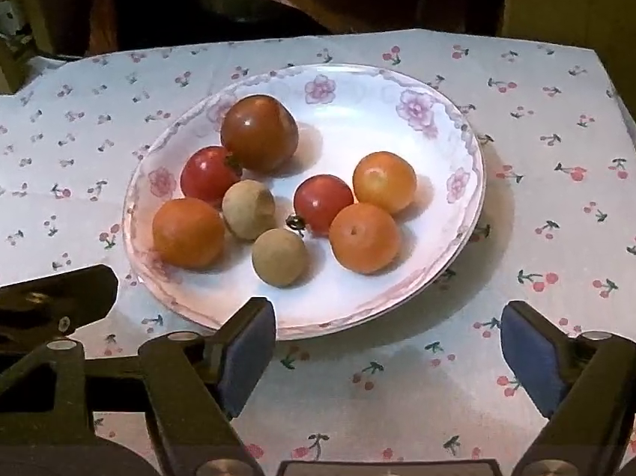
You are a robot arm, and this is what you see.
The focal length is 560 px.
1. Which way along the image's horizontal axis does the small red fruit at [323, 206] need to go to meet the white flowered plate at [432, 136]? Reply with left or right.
Right.
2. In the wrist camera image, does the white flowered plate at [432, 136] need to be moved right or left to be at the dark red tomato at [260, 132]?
Left.
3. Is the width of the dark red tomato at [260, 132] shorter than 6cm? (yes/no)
Yes.
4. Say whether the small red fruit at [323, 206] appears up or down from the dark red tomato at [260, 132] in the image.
Down.
